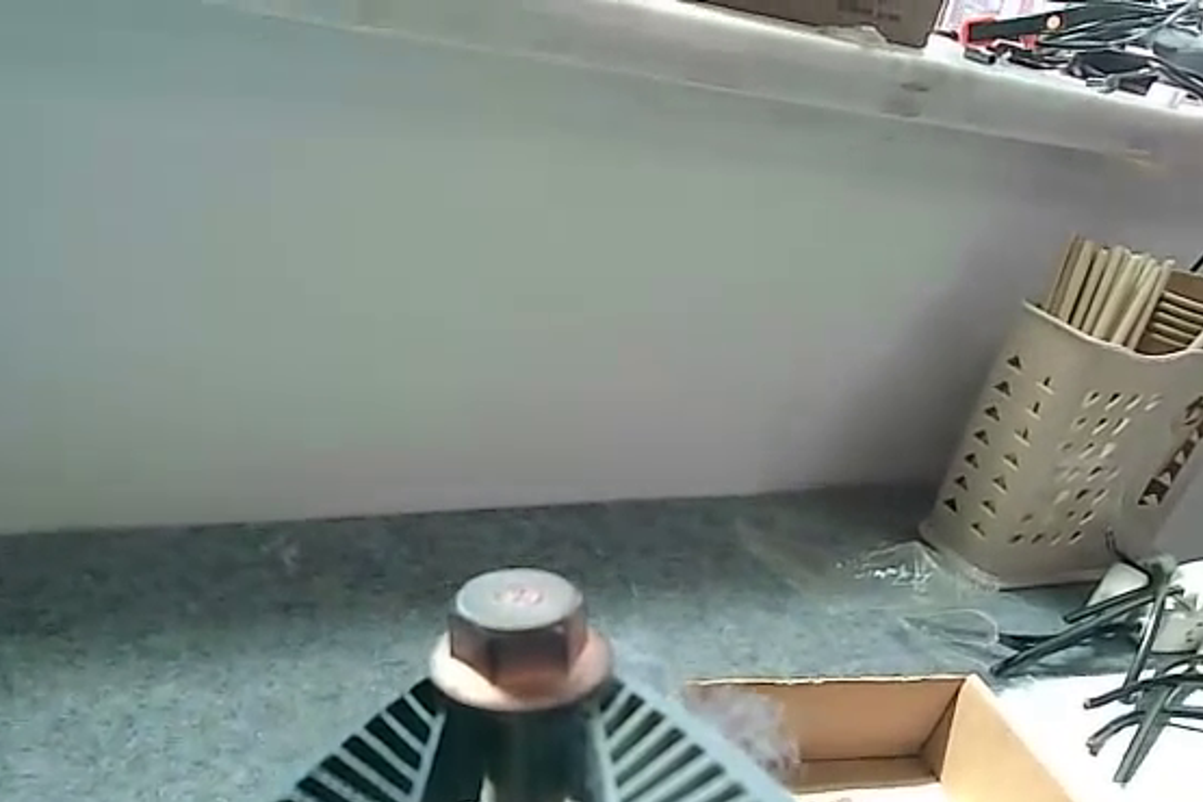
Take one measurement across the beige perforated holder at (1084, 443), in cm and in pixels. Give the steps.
True span ~ 15.2 cm
Edge pixels: (1025, 584), (1130, 351)
Span in the image = sqrt((1130 - 1025)**2 + (584 - 351)**2) = 256 px
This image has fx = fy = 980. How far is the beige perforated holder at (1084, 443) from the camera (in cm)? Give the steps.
Distance = focal length * true span / span in the image = 980 * 15.2 / 256 = 58.2 cm
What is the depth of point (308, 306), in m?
0.46
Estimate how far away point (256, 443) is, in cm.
48.3
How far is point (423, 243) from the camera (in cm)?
46.1
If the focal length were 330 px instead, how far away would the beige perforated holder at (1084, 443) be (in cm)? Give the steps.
Distance = focal length * true span / span in the image = 330 * 15.2 / 256 = 19.6 cm
